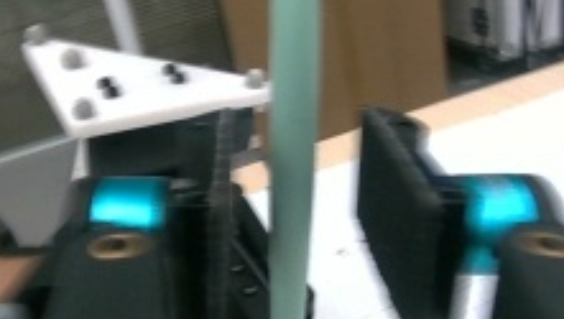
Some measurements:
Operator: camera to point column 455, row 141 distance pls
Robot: The estimated depth of point column 455, row 141 from the camera is 55.7 centimetres.
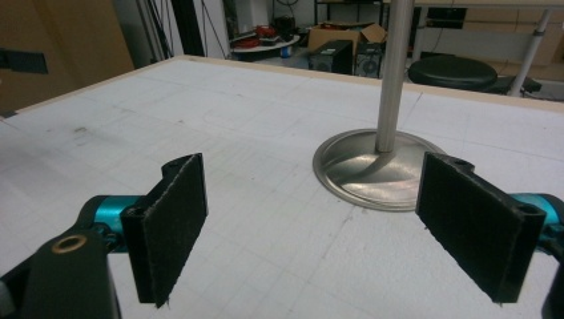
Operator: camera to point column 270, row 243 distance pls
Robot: The estimated depth of point column 270, row 243 from the camera is 23.6 centimetres.
